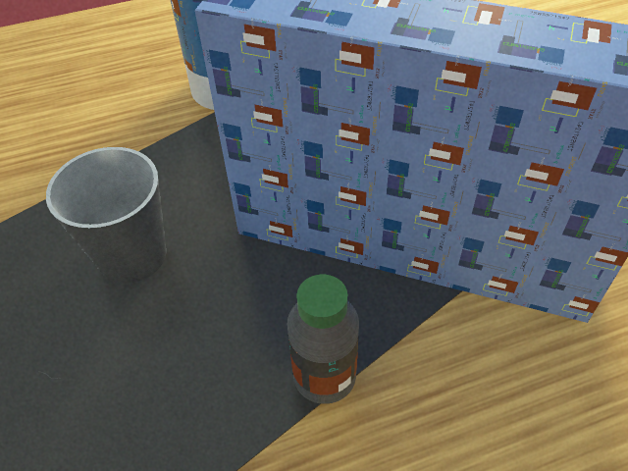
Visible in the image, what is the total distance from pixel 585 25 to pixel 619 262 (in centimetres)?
15.7

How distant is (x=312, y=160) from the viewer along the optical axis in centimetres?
43.3

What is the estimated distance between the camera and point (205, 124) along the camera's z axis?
621mm

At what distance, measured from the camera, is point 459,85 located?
1.141ft

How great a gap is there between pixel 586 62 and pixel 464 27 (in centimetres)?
6.8

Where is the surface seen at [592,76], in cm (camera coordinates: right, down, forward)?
(14.3, -8.2, 32.1)

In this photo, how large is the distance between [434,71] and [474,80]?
23 millimetres

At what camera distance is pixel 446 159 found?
0.392 meters

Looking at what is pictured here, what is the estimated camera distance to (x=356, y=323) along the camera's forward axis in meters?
0.390

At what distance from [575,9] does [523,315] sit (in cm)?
43.9

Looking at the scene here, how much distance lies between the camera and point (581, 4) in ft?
2.422

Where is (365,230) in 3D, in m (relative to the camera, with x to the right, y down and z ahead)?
(0.039, -0.004, 0.473)

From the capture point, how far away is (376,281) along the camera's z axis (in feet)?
1.640

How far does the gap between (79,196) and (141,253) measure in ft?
0.220

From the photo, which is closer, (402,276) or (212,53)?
(212,53)

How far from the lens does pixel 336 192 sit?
451mm

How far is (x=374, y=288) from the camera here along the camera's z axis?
19.50 inches

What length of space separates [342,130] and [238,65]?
0.250 feet

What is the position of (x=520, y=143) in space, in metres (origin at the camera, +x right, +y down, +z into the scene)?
(0.120, -0.053, 0.364)
